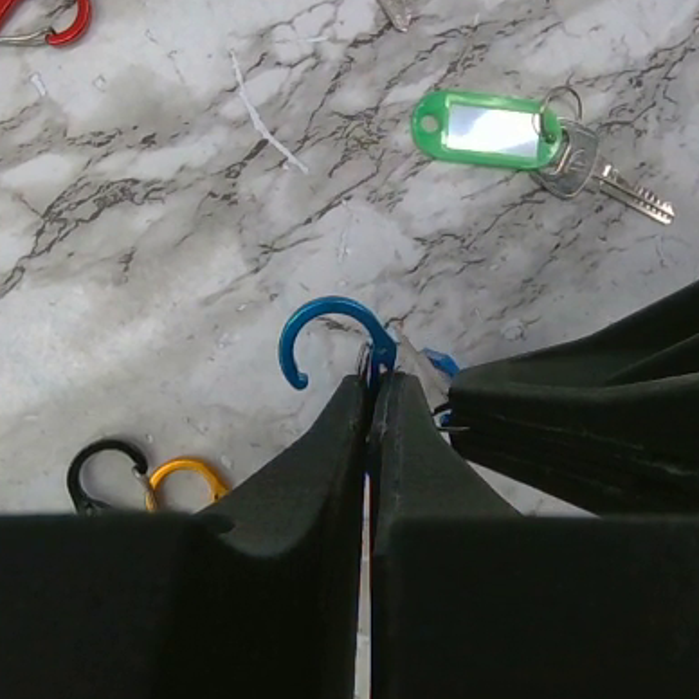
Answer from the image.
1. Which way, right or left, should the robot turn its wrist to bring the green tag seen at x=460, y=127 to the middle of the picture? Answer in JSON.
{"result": "right"}
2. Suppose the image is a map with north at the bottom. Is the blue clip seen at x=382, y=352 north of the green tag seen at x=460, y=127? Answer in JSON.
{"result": "yes"}
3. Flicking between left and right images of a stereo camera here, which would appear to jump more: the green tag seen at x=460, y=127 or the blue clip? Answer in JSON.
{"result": "the blue clip"}
